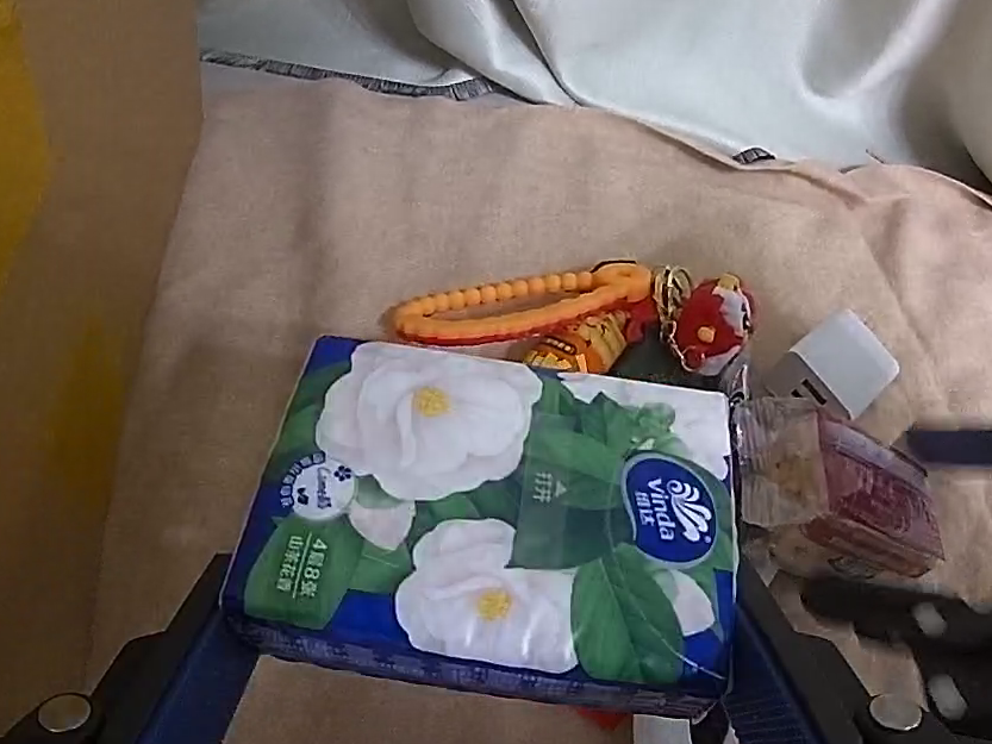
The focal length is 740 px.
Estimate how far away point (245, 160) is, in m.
0.297
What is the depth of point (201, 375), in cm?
24.3
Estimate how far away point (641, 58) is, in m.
0.340
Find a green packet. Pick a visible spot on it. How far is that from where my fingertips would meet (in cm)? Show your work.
Where the fingertips would meet: pixel (469, 551), depth ≈ 13.1 cm
Green packet: pixel (462, 521), depth ≈ 10.8 cm
Ahead = object depth - fingertip depth = 10.8 - 13.1 = -2.3 cm
Right of the fingertips ≈ -0.1 cm
Down from the fingertips ≈ -1.1 cm
Total distance = sqrt(ahead^2 + right^2 + down^2) = sqrt((-2.3)^2 + (-0.1)^2 + (-1.1)^2) = 2.6 cm
